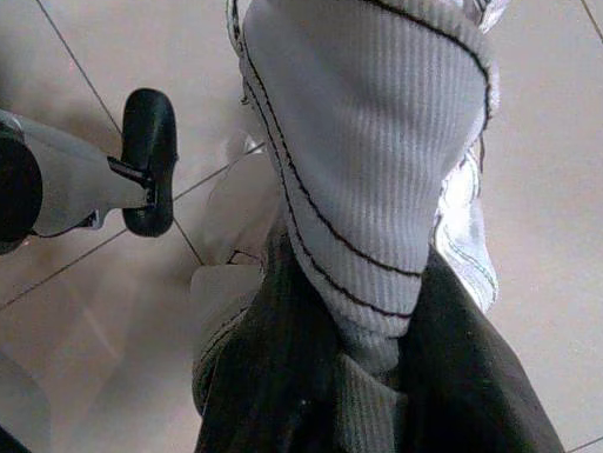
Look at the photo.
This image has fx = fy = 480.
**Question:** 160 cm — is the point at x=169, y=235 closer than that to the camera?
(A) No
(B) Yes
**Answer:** (B) Yes

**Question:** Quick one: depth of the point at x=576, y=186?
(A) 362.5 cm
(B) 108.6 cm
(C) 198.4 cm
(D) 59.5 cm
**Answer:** (D) 59.5 cm

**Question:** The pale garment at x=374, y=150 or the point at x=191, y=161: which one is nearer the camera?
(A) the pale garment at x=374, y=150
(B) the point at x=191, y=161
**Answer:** (A) the pale garment at x=374, y=150

